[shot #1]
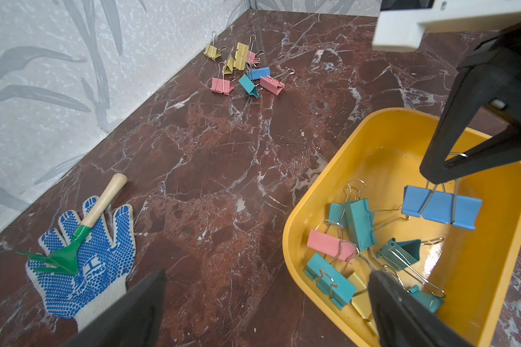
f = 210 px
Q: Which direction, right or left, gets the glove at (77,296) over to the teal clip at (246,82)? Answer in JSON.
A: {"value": "right"}
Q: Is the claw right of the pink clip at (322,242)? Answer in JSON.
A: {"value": false}
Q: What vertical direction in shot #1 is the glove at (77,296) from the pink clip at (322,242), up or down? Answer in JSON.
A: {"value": "down"}
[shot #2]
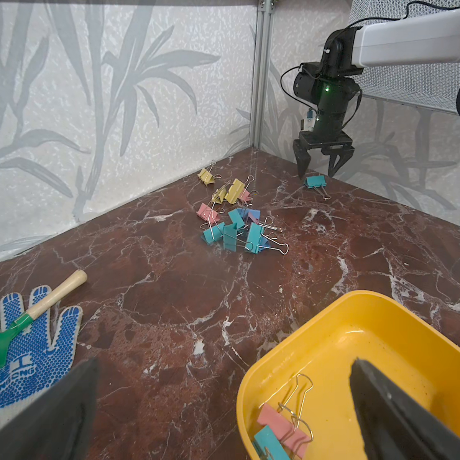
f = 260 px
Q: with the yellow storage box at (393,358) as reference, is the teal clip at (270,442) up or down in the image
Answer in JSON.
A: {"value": "down"}
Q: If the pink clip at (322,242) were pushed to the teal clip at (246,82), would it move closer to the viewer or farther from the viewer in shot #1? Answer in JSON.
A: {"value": "farther"}
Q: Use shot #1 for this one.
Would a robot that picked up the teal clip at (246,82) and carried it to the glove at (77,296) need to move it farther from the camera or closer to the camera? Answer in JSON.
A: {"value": "closer"}
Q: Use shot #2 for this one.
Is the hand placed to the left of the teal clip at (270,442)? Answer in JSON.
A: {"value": true}
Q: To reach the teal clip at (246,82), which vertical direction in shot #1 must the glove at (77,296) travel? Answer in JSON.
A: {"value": "up"}
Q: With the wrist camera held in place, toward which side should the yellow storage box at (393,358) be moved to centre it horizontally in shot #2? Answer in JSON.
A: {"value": "left"}
